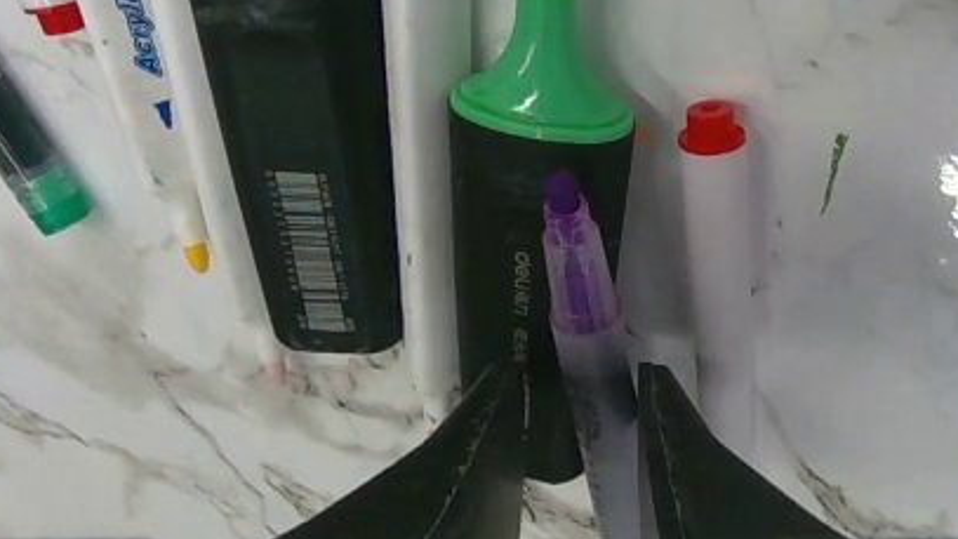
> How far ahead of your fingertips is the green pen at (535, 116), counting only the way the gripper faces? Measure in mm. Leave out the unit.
17
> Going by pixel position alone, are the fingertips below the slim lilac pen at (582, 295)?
yes
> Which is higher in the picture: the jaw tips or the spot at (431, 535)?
the jaw tips
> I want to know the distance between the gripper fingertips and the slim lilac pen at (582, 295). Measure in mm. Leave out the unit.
20
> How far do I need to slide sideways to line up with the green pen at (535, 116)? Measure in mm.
5 to the left
